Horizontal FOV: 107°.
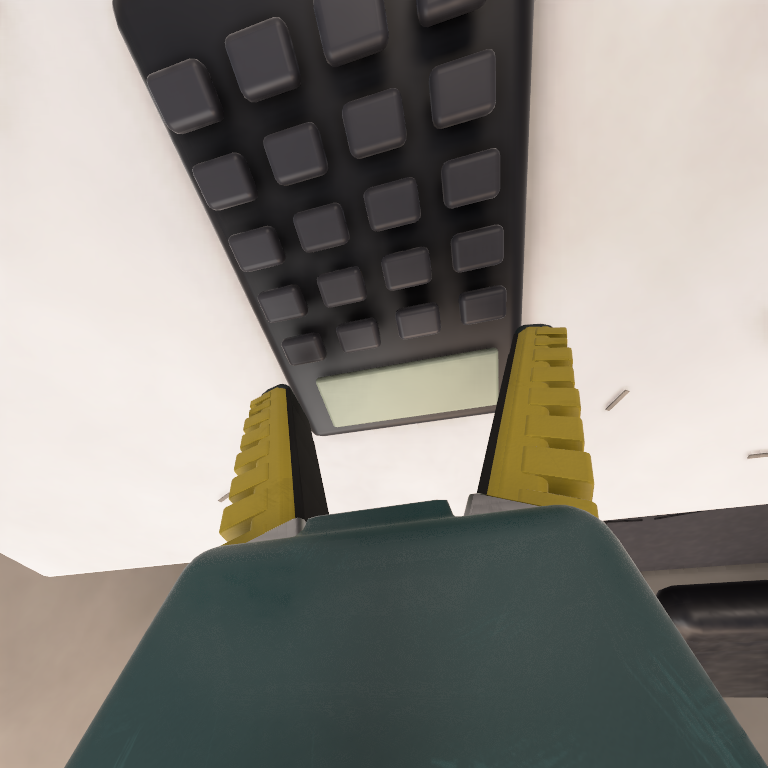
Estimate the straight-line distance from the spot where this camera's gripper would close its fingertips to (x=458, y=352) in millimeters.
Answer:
46

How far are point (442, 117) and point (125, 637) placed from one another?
191.2cm

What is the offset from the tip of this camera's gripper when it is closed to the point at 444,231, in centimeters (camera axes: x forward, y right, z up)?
(-1.0, 2.0, 7.0)

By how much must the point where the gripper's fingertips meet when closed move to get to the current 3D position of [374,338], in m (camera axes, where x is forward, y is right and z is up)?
(0.006, -0.013, 0.022)

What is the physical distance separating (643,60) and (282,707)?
0.221 meters

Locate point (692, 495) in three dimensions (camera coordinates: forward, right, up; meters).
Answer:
(0.253, 0.278, -0.100)

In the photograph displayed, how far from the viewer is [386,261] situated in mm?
126

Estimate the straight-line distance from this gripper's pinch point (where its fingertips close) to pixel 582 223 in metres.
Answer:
0.125

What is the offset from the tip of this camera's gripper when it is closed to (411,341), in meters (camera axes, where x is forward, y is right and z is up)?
(0.021, 0.008, 0.023)

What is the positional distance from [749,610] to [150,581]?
2004mm

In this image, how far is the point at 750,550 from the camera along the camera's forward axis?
1571 mm

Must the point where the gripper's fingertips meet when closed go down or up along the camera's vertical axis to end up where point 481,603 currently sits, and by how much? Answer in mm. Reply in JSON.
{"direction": "down", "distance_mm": 30}

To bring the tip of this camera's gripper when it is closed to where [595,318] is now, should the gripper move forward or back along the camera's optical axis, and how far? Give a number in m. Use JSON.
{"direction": "forward", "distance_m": 0.031}

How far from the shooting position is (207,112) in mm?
102

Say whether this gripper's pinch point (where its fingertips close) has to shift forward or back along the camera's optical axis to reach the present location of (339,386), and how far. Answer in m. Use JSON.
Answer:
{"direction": "forward", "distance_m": 0.034}

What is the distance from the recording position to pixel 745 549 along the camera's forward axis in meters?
1.568

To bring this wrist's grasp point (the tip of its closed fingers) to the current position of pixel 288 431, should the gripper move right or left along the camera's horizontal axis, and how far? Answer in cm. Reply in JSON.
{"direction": "left", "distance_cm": 4.4}

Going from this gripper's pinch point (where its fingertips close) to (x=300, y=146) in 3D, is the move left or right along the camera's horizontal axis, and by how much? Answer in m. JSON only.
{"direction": "left", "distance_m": 0.039}

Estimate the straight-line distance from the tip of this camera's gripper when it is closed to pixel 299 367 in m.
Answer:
0.070

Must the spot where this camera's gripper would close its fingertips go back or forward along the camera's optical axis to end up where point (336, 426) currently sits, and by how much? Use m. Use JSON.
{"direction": "forward", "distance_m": 0.052}
